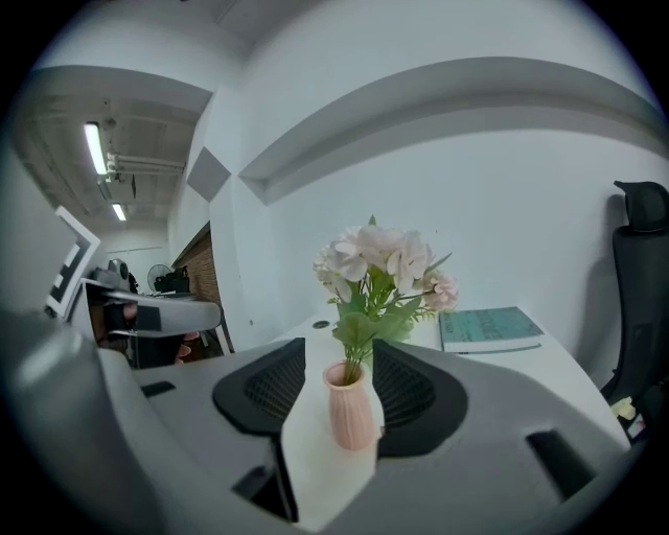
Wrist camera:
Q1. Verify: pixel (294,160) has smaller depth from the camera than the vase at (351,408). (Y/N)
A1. N.

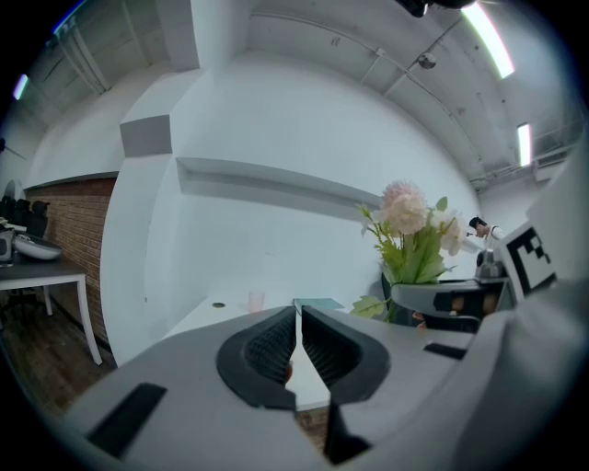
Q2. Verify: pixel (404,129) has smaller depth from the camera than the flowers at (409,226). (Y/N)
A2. N.

